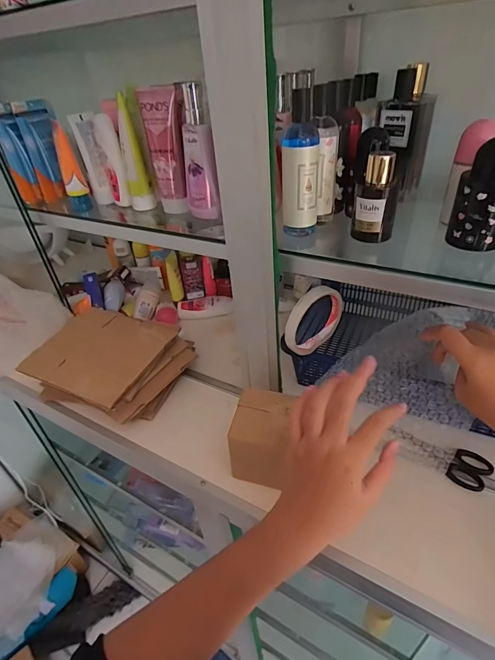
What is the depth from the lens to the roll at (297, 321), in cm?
44.8
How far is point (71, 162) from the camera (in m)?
0.55
